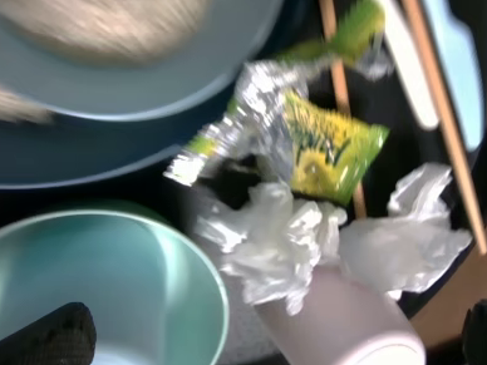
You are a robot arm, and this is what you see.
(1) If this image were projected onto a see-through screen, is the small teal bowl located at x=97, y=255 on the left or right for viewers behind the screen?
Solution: right
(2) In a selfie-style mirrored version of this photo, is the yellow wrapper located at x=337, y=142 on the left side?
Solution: yes
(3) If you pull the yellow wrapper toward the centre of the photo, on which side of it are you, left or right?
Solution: left
